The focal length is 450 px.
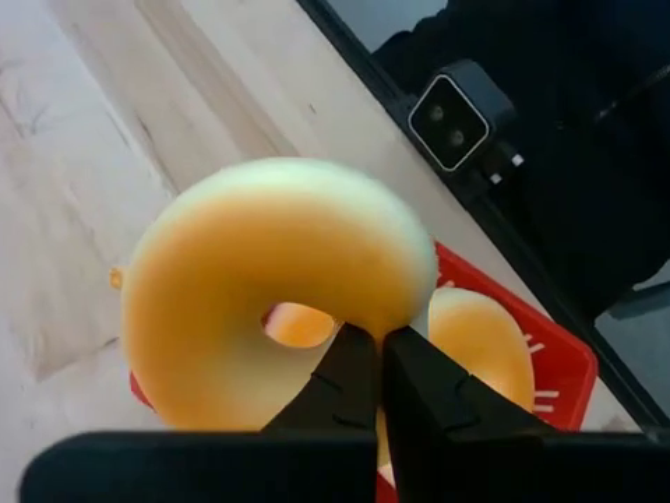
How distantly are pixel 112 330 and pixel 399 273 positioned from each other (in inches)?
6.29

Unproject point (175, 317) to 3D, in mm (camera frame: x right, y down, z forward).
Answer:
(-35, 15, 100)

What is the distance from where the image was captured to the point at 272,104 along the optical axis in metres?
0.271

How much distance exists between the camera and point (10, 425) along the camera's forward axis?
180 mm

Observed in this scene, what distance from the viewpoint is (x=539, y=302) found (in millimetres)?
263

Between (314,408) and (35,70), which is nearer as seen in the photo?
(314,408)

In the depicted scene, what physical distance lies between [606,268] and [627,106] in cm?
19.5

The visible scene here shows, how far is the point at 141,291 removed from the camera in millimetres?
99

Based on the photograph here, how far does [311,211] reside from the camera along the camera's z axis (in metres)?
0.093

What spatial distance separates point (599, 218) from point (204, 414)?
57.0cm

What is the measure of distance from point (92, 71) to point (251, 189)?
0.701 feet

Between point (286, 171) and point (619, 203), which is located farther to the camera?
point (619, 203)

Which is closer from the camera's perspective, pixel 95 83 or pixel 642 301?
pixel 95 83

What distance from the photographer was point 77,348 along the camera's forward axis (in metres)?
0.196

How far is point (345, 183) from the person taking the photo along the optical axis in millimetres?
97

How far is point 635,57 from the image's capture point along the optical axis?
49.9cm

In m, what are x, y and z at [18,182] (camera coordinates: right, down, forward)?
(-0.153, -0.033, 0.217)

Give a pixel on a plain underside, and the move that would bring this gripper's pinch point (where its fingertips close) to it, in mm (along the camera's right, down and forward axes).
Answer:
[263, 266], offset (-26, -17, -14)
